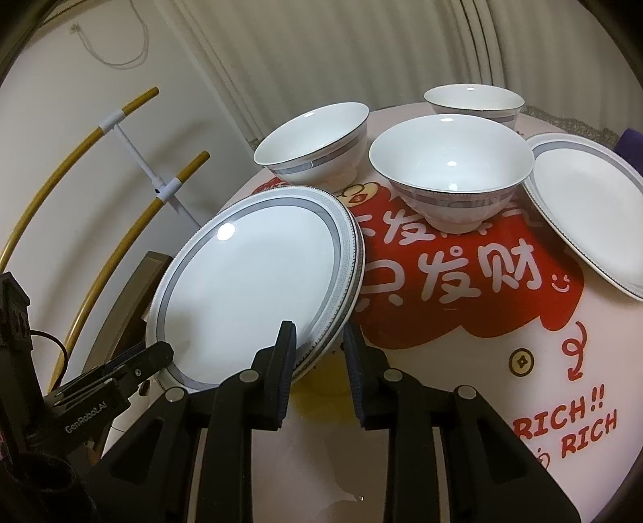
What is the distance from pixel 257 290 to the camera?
0.174m

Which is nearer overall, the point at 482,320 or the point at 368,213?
the point at 482,320

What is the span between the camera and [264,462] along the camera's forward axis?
0.115 meters

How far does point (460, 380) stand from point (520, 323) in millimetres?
52

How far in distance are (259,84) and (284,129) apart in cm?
123.5

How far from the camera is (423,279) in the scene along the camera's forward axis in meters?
0.156

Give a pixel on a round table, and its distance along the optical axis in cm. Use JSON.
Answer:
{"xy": [502, 402], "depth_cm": 8.8}

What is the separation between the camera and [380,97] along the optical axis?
3.141 feet

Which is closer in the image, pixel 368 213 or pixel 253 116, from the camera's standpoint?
pixel 368 213

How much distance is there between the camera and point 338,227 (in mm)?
158

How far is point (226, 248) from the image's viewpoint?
8.30 inches

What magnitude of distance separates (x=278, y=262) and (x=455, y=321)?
0.127m

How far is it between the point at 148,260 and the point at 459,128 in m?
1.389

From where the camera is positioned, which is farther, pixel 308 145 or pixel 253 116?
pixel 253 116

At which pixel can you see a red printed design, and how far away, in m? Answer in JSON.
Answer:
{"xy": [462, 282], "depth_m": 0.142}

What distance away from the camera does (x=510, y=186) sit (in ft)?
0.312

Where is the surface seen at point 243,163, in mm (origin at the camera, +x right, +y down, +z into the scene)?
(-550, -748, 1695)

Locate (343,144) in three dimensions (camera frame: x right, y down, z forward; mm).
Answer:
(22, -100, 190)

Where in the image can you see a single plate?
[583, 209]

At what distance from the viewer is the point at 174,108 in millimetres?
1119
